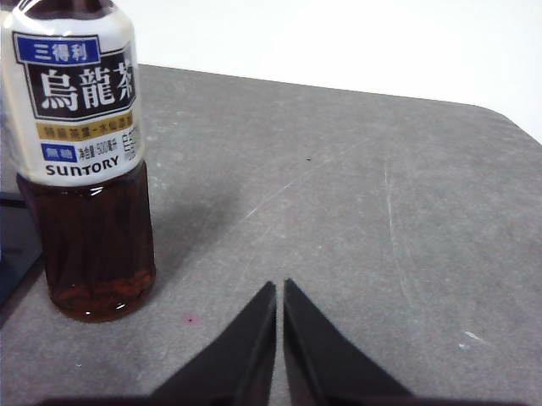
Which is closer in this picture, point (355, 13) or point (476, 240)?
point (476, 240)

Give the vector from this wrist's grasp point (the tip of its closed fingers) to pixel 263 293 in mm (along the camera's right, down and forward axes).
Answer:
(-5, -3, -13)

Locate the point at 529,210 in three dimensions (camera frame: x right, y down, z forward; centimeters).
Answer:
(27.4, 0.9, 41.7)

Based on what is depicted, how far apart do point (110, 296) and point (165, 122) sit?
0.30 meters

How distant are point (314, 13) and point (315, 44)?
0.05 m

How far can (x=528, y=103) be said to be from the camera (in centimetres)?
69.1

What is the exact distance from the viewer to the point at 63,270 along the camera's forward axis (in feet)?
0.70

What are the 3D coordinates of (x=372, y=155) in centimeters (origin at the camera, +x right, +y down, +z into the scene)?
(11.9, -5.9, 48.2)

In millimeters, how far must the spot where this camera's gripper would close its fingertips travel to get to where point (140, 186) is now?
125

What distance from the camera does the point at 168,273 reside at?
27.6cm

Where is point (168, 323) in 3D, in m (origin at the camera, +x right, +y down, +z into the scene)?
(-0.069, 0.077, 0.241)

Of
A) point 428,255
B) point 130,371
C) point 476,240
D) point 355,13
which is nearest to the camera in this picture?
point 130,371

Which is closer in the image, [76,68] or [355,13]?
[76,68]

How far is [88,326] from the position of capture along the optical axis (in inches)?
9.14

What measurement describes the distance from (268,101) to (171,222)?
331 millimetres

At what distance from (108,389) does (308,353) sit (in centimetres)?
17.0

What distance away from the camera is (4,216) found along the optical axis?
0.30m

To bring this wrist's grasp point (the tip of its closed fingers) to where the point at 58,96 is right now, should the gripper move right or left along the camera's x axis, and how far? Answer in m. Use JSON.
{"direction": "left", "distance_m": 0.092}

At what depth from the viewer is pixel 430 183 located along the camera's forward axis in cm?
43.9

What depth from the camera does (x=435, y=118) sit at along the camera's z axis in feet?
2.06

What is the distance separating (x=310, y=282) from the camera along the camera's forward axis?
0.940 ft

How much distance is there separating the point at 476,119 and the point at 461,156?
18.1cm

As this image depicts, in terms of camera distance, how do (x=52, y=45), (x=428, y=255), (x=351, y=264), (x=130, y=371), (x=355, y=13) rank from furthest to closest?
(x=355, y=13)
(x=428, y=255)
(x=351, y=264)
(x=130, y=371)
(x=52, y=45)

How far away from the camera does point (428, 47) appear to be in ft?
2.12

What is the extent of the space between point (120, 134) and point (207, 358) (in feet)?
0.46

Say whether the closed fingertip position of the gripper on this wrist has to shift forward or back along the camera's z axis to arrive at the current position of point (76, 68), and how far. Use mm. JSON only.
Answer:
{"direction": "forward", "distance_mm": 34}

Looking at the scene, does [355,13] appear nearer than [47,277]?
No
